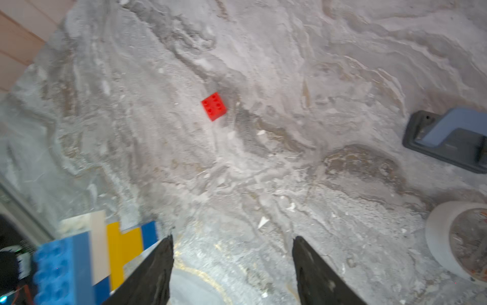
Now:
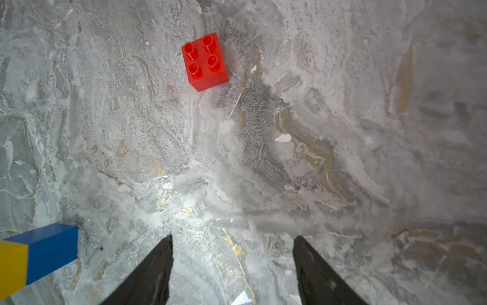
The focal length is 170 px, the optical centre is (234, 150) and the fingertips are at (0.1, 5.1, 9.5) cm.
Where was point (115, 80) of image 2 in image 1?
[161, 127]
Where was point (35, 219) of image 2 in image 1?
[121, 227]
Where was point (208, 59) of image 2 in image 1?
[216, 104]
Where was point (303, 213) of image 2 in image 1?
[281, 165]
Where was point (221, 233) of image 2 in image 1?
[243, 190]
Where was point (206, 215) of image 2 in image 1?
[233, 184]
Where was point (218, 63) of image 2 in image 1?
[221, 105]
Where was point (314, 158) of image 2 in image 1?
[278, 137]
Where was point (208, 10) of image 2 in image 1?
[207, 80]
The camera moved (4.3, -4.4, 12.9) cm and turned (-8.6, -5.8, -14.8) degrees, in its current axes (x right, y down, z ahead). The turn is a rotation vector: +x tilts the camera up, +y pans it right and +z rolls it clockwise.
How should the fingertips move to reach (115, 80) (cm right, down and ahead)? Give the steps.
In image 1: (161, 127)
Lens distortion: small
Corrected for the turn = (161, 127) rotated by (8.6, 5.8, 14.8) degrees = (189, 86)
Disparity in x = 189 - 115 = 74 px
Pixels from centre = 189 - 234 = -45 px
Depth = (focal length * move right - pixels from centre * move ahead) / disparity = (170 * 4.3 - (-45) * 12.9) / 74 = (731 - (-580.5)) / 74 = 1311.5 / 74 = 17.7 cm
Right of the camera ~ -12.3 cm
Down from the camera ~ -6.7 cm
Offset = (right, down, depth) - fingertips = (-12.3, -6.7, 17.7) - (0.1, 5.1, 9.5) = (-12.4, -11.8, 8.2) cm
Between the fingers? no
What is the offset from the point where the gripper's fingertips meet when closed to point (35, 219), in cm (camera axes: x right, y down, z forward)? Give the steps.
In image 1: (121, 227)
Lens distortion: small
Corrected for the turn = (121, 227) rotated by (8.6, 5.8, 14.8) degrees = (137, 169)
Disparity in x = 137 - 35 = 102 px
Pixels from centre = 137 - 234 = -97 px
Depth = (focal length * move right - pixels from centre * move ahead) / disparity = (170 * 4.3 - (-97) * 12.9) / 102 = (731 - (-1251.3)) / 102 = 1982.3 / 102 = 19.4 cm
Right of the camera ~ -22.7 cm
Down from the camera ~ 7.4 cm
Offset = (right, down, depth) - fingertips = (-22.7, 7.4, 19.4) - (0.1, 5.1, 9.5) = (-22.8, 2.3, 9.9) cm
Between the fingers? no
